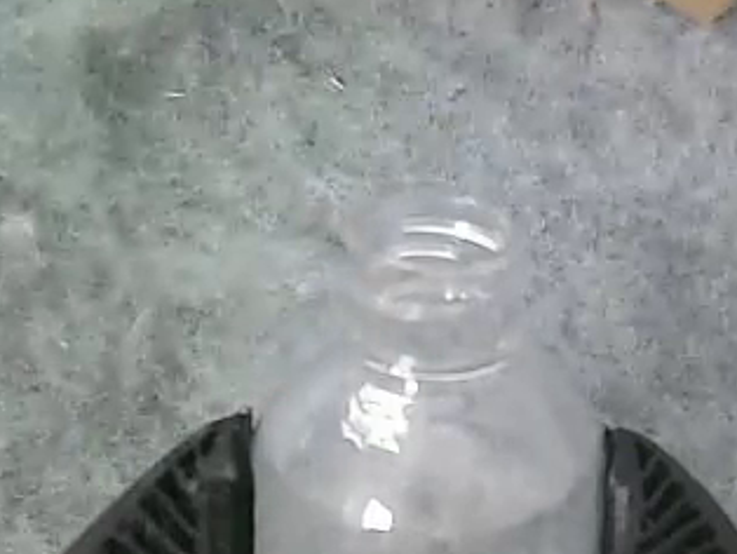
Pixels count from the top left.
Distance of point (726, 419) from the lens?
around 21.2 centimetres

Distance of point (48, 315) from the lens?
around 21.8 centimetres

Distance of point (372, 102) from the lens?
around 22.0 centimetres

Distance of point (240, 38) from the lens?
around 22.3 centimetres

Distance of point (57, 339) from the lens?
around 21.7 centimetres

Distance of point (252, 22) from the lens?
around 22.3 centimetres

